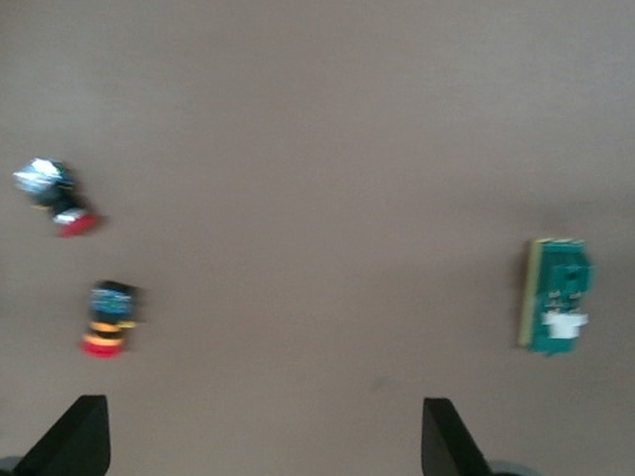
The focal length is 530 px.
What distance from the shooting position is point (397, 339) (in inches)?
23.62

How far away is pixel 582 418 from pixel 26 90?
2.338ft

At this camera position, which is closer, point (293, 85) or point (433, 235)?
point (293, 85)

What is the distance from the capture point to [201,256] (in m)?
0.568

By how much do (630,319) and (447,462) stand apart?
1.928 ft

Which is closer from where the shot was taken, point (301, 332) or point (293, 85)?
point (293, 85)

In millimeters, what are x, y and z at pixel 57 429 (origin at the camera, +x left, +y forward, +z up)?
(64, 128, -47)

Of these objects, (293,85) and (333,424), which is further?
(333,424)

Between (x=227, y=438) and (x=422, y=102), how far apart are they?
0.429m

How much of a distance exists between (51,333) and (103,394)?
0.089 metres

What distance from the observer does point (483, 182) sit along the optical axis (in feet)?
1.882

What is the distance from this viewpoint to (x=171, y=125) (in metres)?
0.541

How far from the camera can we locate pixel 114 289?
0.543m

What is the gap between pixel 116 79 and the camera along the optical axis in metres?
0.528

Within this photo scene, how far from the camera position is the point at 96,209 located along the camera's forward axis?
1.808 ft

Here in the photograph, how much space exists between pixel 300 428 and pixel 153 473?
17.8 cm

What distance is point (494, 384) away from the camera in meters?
0.618

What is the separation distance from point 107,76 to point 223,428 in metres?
0.403

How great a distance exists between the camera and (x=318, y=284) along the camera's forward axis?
1.910 feet

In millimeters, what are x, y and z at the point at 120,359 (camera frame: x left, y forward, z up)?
(218, 583, -134)

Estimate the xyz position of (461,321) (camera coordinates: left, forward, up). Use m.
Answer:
(-0.159, 0.601, -0.092)
